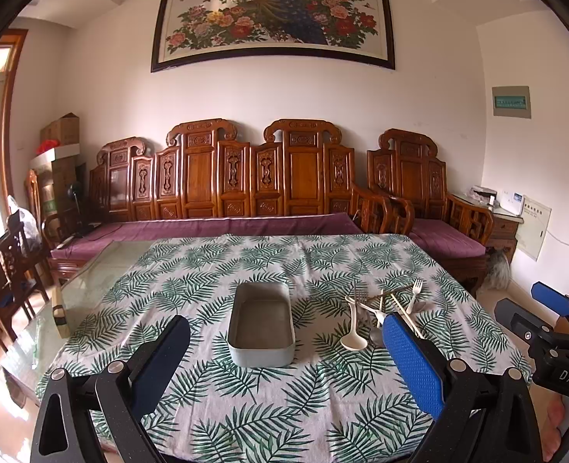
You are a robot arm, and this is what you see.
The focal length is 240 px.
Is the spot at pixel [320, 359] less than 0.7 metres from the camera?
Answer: yes
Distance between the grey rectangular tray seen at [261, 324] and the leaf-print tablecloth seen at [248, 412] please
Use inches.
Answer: approx. 8.5 inches
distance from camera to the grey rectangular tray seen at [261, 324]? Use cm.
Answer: approx. 49.2 centimetres
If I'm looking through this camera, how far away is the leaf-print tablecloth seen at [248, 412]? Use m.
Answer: approx. 0.292 metres
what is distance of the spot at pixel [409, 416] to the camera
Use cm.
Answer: approx. 25.8 centimetres
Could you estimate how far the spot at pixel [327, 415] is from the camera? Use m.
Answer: approx. 0.284 metres
